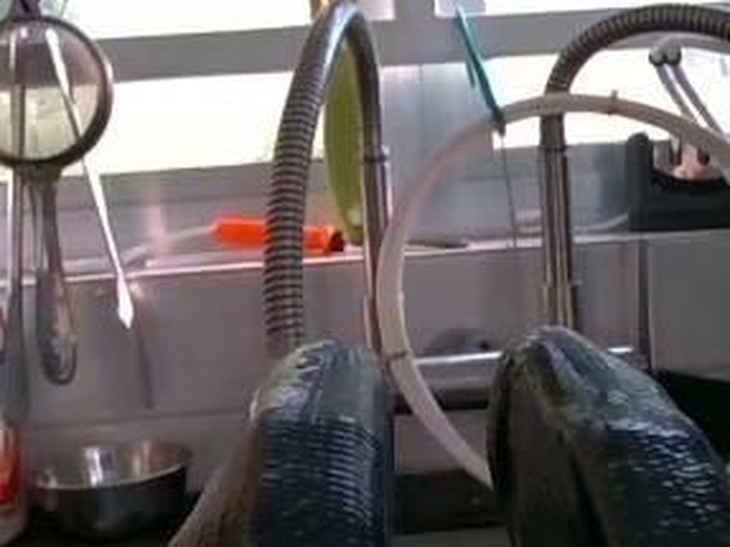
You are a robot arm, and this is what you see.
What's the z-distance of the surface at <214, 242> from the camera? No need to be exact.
0.62 metres
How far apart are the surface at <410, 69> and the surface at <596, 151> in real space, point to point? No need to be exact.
0.12 metres
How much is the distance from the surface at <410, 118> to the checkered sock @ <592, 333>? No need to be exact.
no checkered sock in this image
